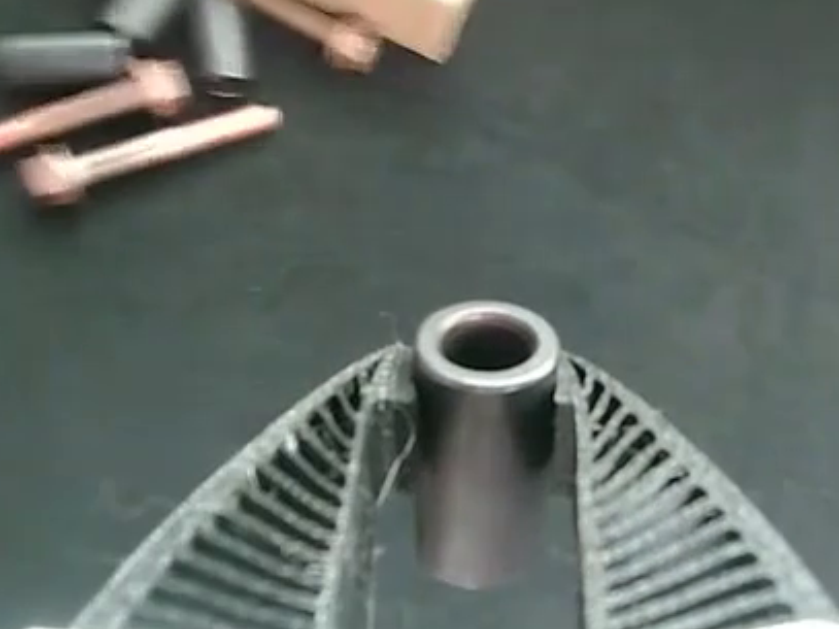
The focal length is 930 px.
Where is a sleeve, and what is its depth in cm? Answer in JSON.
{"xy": [481, 434], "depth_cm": 12.1}
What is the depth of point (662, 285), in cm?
34.9
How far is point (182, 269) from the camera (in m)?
0.309
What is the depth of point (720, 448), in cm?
33.5
